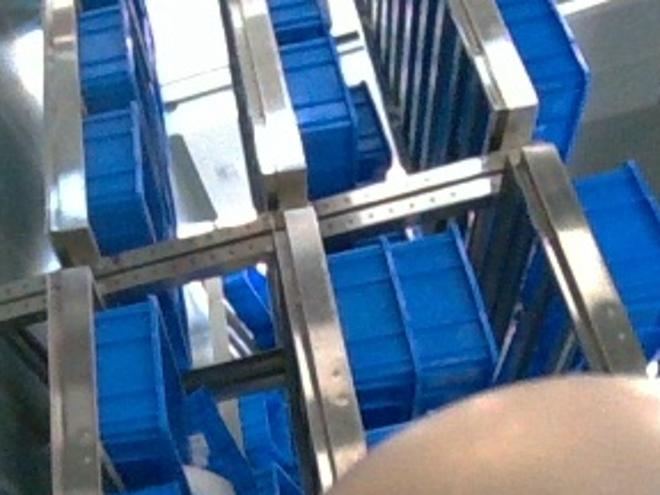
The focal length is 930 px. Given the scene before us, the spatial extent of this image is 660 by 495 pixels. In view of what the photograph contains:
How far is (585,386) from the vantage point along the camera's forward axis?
0.082 meters

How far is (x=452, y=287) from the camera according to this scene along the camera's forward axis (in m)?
2.014

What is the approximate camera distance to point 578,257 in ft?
6.324

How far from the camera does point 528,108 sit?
2.219 m

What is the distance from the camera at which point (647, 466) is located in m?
0.074

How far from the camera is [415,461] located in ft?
0.260

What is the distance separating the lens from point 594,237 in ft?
6.461

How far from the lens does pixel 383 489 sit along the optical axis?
3.08 inches

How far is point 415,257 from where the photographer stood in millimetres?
2073
